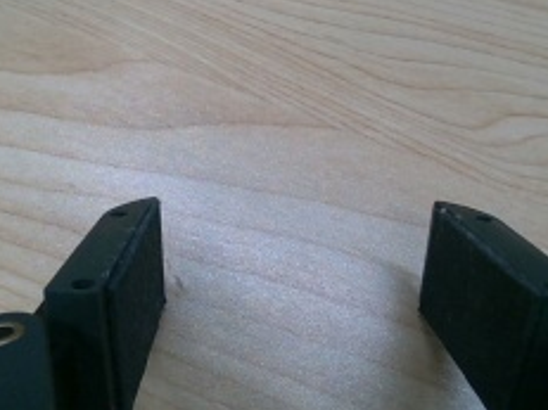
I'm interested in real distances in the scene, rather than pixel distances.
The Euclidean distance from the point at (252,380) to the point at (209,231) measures 0.03 meters.
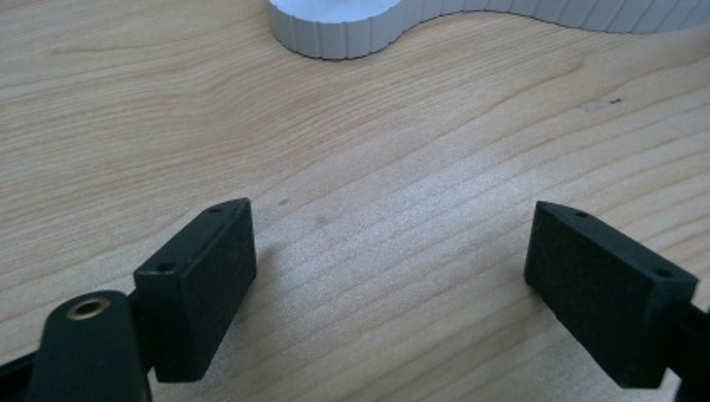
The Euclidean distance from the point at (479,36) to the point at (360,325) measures 0.13 meters.
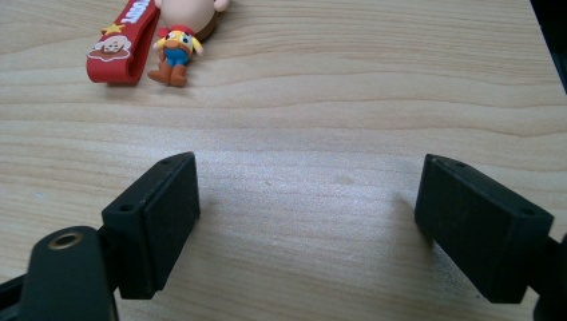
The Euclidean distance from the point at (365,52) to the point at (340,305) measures 0.11 meters.
